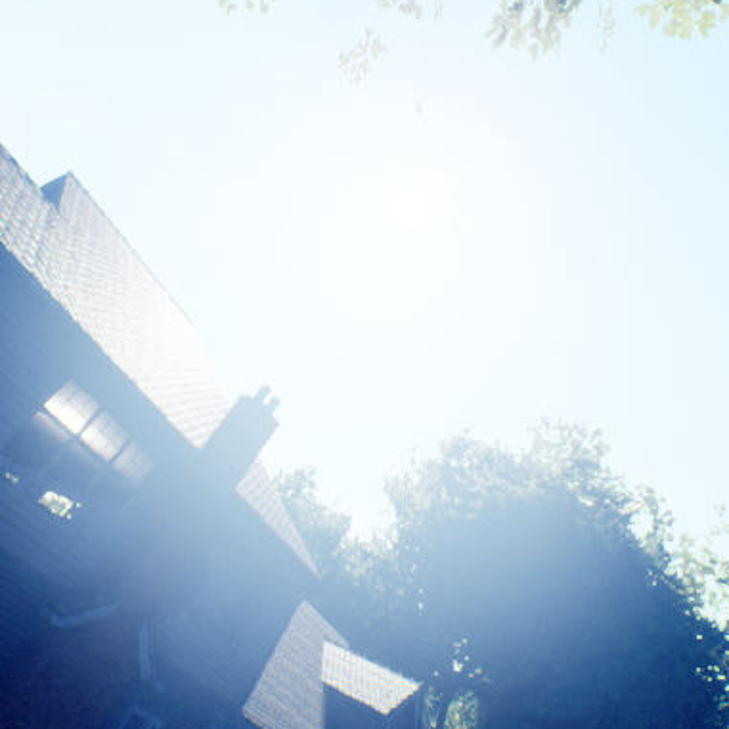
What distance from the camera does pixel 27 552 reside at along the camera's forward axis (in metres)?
11.1

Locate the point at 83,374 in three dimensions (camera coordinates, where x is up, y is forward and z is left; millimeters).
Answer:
(-134, 11540, 5261)

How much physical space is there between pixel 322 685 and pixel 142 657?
1069cm

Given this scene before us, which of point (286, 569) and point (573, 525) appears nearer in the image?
point (286, 569)

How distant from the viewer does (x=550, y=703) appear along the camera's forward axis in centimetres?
5084

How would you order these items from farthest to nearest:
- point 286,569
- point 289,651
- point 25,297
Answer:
point 289,651, point 286,569, point 25,297

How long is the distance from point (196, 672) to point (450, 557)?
35.0 metres

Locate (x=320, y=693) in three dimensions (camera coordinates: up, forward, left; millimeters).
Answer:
(-10521, 20866, 1420)

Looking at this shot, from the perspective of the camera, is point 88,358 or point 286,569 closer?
point 88,358

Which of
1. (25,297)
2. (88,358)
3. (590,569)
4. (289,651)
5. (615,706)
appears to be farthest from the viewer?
(590,569)

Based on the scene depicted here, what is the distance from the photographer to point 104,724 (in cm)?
1271

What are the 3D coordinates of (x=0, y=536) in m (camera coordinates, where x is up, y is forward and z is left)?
(-2.87, 10.73, 6.17)

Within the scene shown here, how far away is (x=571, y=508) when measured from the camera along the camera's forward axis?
141 feet

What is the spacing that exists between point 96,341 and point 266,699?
11.0 metres

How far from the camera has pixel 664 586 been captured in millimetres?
45838

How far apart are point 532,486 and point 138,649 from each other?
33.1 meters

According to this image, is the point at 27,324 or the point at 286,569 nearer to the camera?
the point at 27,324

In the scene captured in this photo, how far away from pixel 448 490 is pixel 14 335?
158 ft

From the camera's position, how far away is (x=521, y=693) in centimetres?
4713

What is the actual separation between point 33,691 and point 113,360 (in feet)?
18.6

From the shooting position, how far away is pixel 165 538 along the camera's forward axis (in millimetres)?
12663

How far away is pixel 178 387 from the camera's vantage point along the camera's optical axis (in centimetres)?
1457

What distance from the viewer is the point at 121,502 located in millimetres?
21928
